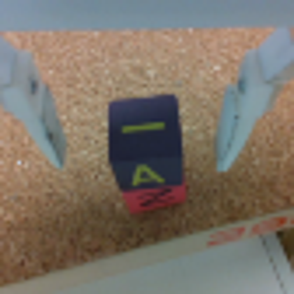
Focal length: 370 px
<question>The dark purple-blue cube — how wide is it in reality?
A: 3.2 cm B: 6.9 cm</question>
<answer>A</answer>
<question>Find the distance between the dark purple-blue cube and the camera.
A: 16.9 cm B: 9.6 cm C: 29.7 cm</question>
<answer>A</answer>
